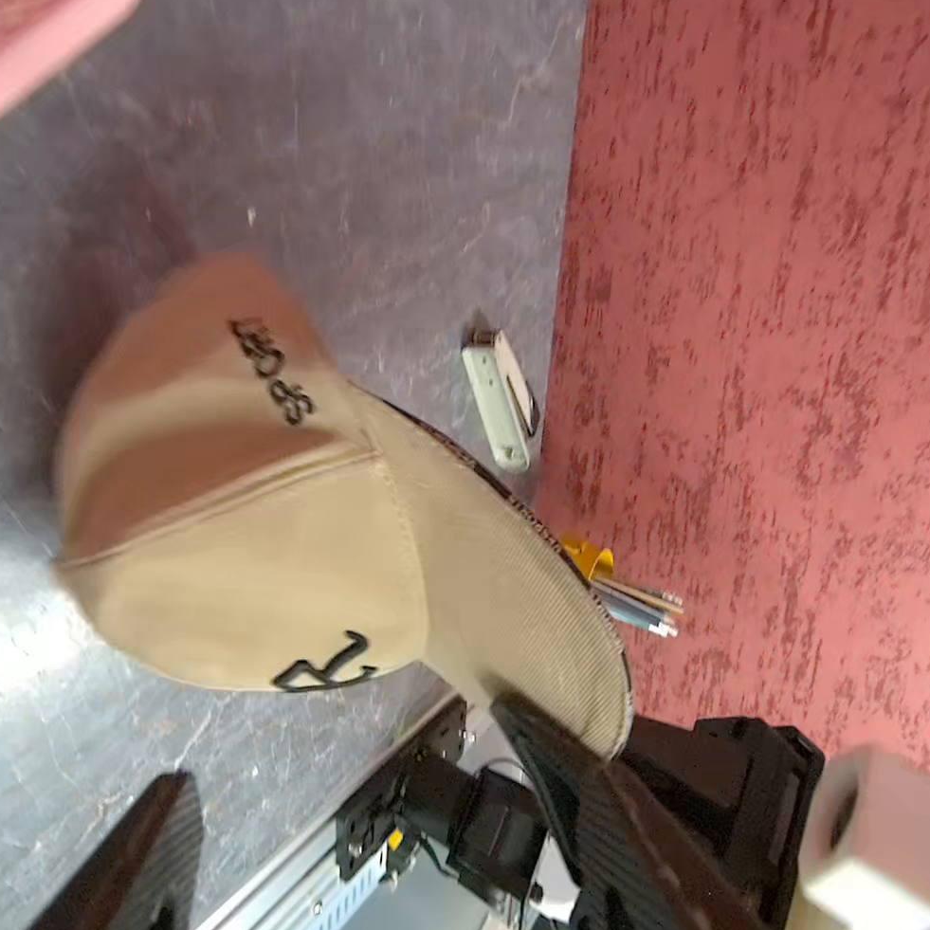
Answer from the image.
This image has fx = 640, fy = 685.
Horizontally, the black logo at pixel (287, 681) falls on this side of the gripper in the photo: left
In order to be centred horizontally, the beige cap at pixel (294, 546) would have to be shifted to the right.
